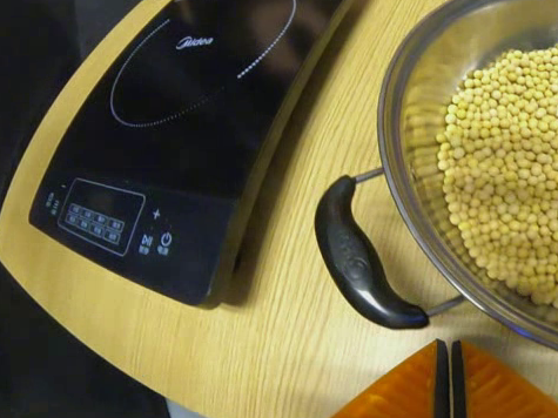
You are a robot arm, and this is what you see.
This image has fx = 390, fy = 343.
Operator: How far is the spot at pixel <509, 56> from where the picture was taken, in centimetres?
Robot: 19.8 centimetres
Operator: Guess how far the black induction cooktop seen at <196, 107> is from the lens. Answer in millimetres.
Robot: 264 millimetres
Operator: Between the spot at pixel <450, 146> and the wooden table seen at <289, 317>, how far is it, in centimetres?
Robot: 15.3 centimetres
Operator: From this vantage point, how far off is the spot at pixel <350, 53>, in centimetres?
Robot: 30.1 centimetres
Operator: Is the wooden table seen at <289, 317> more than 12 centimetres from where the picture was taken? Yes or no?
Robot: yes
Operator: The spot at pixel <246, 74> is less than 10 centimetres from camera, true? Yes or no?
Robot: no
